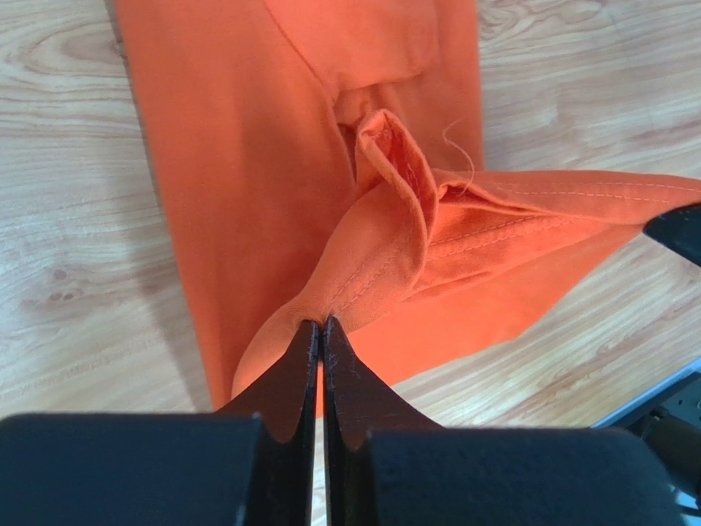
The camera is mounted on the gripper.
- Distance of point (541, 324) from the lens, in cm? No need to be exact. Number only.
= 40
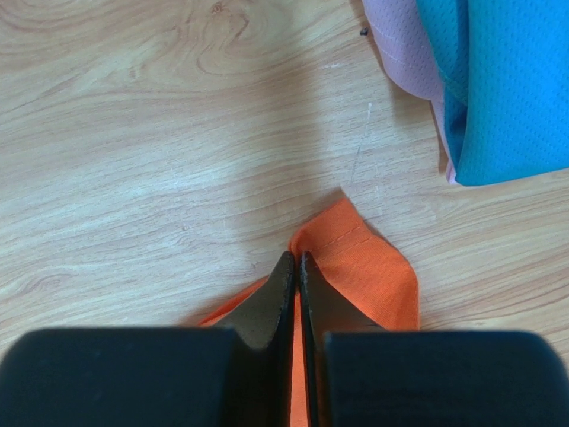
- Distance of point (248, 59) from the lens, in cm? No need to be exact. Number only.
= 12
